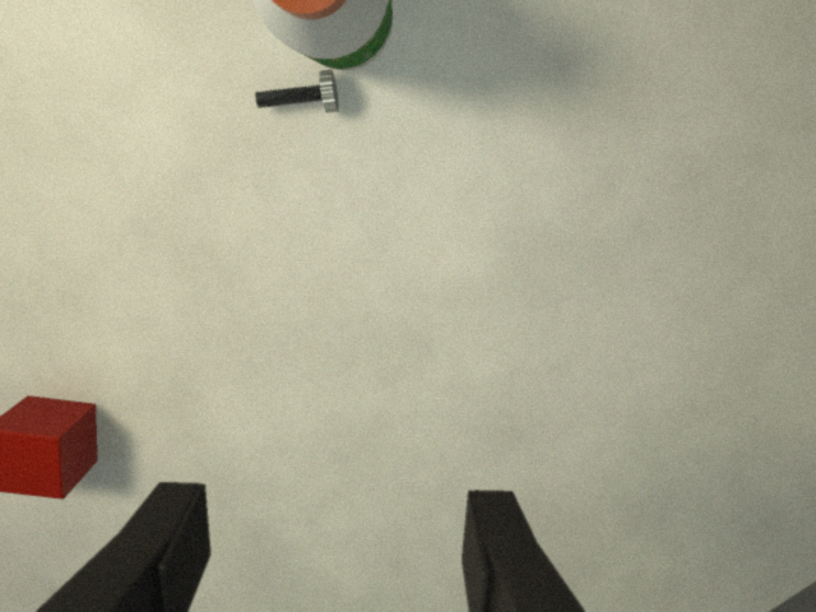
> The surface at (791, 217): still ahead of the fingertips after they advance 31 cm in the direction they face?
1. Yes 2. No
2. No
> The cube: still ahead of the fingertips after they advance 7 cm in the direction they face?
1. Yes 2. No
1. Yes
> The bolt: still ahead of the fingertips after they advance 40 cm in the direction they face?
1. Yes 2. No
2. No
